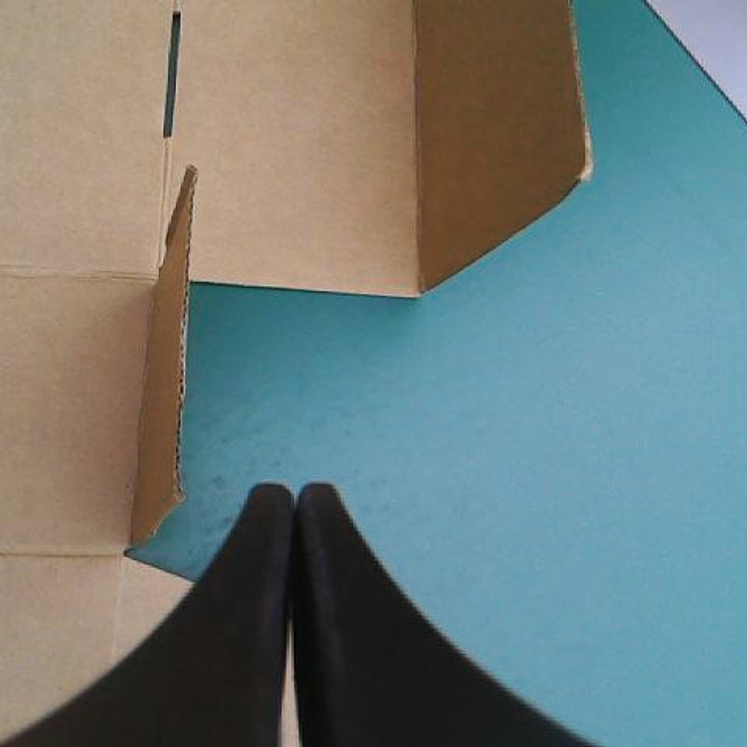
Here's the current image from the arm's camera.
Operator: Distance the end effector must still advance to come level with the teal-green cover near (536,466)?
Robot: 0.149 m along the approach axis.
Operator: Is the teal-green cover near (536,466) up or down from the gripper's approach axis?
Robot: Go down.
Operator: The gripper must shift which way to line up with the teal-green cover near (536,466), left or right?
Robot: It's right for the teal-green cover near (536,466).
